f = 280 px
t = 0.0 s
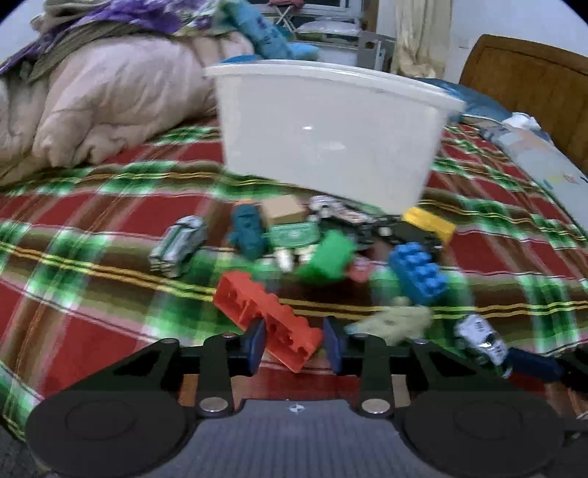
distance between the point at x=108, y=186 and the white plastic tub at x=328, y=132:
0.29 m
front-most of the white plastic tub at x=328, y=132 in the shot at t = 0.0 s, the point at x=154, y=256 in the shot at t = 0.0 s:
the point at x=154, y=256 in the shot at t = 0.0 s
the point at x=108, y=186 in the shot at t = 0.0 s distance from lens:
0.30 m
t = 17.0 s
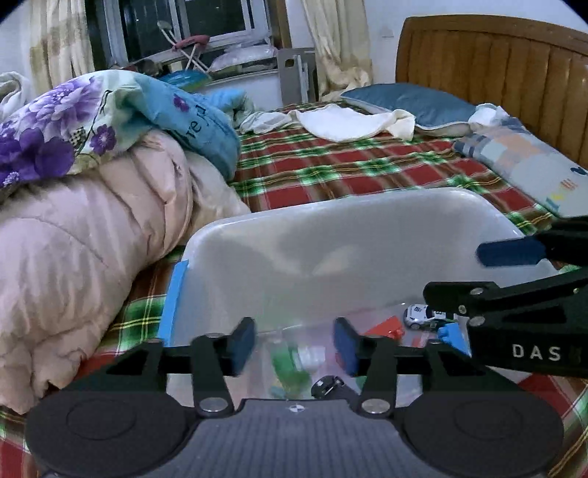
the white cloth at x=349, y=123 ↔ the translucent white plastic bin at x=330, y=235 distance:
0.77 m
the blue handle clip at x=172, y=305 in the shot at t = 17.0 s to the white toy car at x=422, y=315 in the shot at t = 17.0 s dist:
0.25 m
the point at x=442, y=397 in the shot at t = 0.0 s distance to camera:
0.06 m
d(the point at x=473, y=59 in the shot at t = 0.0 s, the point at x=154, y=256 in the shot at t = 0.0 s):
1.86 m
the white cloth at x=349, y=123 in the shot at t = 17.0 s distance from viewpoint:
0.84 m
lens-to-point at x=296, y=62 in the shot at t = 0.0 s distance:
0.31 m
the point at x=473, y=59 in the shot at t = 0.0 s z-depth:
1.01 m
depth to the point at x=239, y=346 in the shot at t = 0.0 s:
0.10 m
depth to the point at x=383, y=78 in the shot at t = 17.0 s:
1.51 m
